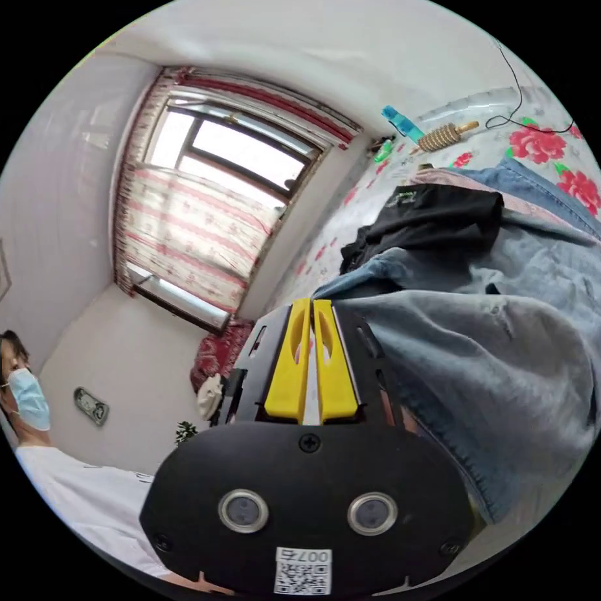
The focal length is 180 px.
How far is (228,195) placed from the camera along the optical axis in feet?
6.064

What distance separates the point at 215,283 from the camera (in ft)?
7.974

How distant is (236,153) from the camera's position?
161.9 centimetres

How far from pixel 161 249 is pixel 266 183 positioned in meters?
1.664

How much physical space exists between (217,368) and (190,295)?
3.803ft

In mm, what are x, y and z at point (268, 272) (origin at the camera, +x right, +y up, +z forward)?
(-412, 353, 2310)

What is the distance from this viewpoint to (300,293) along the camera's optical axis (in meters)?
1.481

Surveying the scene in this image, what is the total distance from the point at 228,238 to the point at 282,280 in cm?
88.6

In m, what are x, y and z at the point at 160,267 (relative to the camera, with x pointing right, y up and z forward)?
(-2.015, 0.477, 2.169)

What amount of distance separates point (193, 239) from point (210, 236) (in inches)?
9.62

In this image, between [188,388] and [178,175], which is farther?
[188,388]

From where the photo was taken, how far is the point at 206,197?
1816mm

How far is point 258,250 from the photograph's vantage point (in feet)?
7.544

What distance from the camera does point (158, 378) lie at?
1.919 metres

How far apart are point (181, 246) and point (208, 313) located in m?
1.032

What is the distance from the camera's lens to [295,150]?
163.7cm

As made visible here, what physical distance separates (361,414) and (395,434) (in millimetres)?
16

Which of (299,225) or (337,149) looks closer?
(337,149)

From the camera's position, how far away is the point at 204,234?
207.3 centimetres

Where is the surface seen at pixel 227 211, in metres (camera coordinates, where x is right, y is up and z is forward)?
(-0.880, 1.071, 1.956)

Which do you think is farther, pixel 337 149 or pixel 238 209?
pixel 238 209
